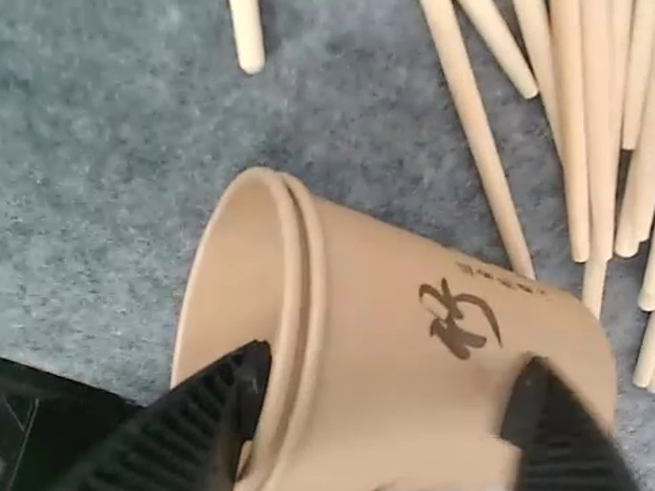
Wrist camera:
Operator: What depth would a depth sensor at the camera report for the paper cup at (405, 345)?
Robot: 12.0 centimeters
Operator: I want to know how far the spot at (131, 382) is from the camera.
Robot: 18.9 centimeters
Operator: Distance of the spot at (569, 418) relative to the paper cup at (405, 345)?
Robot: 3.2 centimeters
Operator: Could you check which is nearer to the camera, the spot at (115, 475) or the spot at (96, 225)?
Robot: The spot at (115, 475)
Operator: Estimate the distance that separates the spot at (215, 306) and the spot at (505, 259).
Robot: 8.3 centimeters
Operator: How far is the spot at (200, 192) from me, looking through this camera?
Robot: 15.3 centimeters
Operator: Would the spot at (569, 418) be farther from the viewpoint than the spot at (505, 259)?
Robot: No
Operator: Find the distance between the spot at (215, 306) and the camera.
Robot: 15.6 centimeters
